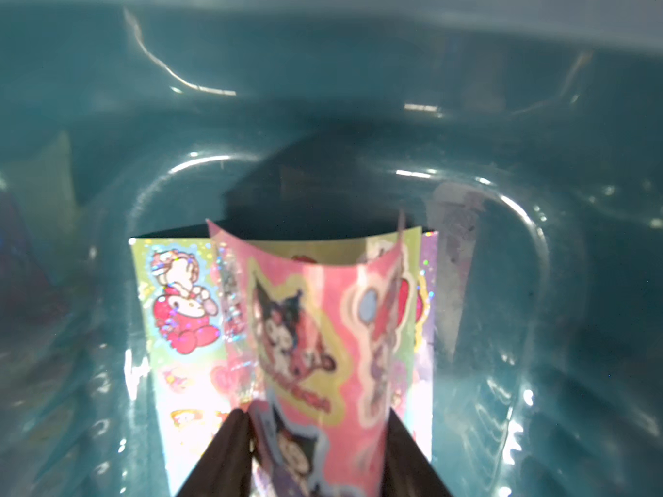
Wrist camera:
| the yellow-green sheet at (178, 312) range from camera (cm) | 9.2 |
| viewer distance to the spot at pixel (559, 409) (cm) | 10.5 |
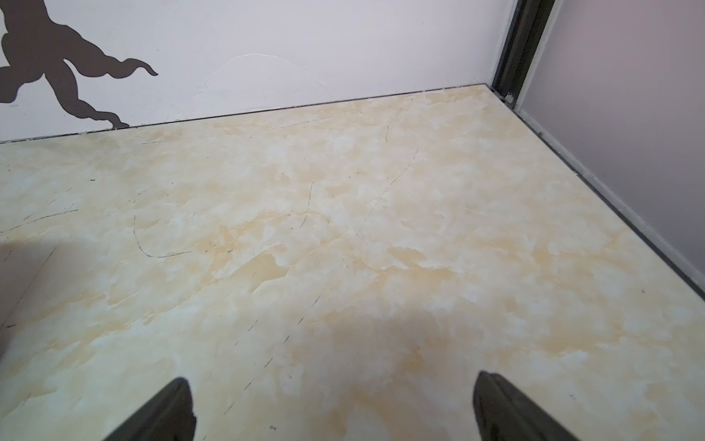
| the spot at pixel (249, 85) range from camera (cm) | 40.3 |
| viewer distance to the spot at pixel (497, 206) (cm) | 26.0 |
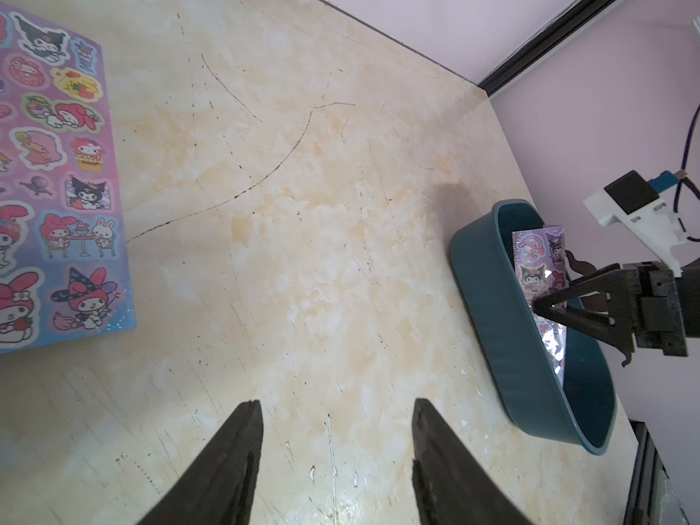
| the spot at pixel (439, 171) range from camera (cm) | 40.9 |
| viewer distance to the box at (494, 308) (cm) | 31.4 |
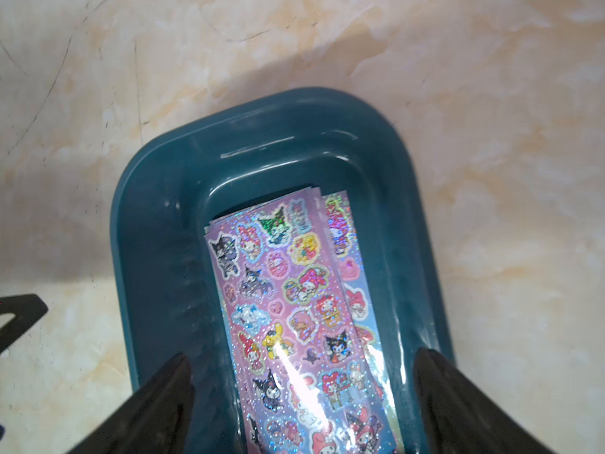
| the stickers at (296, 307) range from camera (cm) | 17.8 |
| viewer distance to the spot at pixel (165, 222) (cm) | 17.7 |
